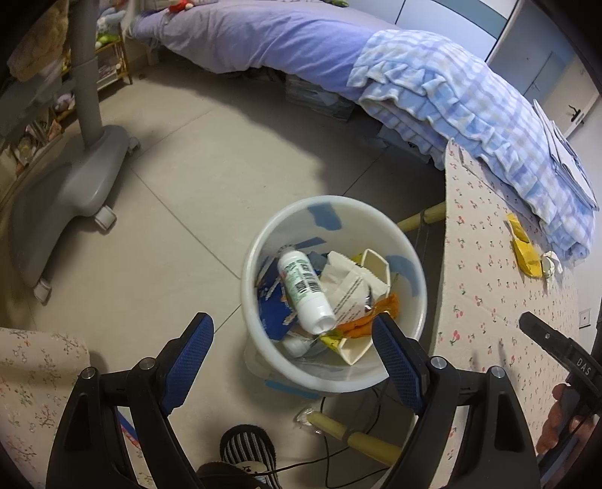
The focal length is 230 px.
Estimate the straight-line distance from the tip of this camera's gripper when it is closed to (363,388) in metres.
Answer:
0.111

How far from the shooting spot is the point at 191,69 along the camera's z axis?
0.867 meters

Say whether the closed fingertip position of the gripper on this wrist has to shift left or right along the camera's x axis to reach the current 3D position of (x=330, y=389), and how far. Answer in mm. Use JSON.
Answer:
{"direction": "right", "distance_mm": 30}

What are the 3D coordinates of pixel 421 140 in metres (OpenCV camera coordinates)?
(0.304, -0.273, 0.445)

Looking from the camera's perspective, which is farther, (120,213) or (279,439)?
(120,213)

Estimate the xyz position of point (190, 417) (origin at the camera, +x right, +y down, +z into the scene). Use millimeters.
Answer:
(-220, 348, 363)

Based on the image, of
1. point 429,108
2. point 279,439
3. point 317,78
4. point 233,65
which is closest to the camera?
point 429,108

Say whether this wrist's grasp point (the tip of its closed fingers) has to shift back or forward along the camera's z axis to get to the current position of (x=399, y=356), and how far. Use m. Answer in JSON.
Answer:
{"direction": "back", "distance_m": 0.052}

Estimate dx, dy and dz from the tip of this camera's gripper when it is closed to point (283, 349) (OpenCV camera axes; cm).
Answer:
(-1.6, 10.4, 18.5)

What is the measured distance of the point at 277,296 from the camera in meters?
0.254

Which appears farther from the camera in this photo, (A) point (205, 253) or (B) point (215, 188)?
(B) point (215, 188)

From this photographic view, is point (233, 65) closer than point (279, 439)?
No

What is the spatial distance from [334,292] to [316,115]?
2.573 feet

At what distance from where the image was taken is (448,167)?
0.299m

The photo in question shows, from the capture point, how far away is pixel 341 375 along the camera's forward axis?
0.202 meters

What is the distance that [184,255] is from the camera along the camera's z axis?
0.504 metres

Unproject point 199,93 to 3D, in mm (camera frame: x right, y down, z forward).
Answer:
(-416, -700, 766)

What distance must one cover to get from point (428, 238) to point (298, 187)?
0.422 m

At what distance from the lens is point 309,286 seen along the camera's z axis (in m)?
0.227

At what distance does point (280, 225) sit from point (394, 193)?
23.47 inches

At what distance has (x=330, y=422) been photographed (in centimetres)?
33.9

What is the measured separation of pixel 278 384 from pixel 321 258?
211mm

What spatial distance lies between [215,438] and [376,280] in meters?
0.457

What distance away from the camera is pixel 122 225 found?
50.2 centimetres

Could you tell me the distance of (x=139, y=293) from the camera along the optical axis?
0.449m

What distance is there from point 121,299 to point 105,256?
0.449 ft

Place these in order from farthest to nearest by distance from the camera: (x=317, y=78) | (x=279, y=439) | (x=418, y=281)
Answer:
(x=317, y=78) > (x=279, y=439) > (x=418, y=281)
